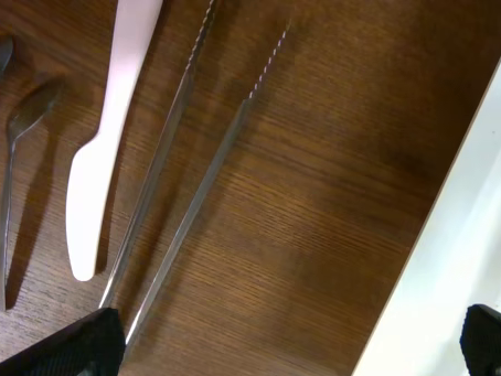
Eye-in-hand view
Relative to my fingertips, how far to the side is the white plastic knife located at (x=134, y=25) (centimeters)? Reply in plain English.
The off-center distance of the white plastic knife located at (x=134, y=25) from the gripper centerline is 8.6 cm left.
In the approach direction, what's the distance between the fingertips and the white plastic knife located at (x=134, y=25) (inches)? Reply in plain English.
The fingertips would draw level with the white plastic knife located at (x=134, y=25) after a forward move of 5.5 in.
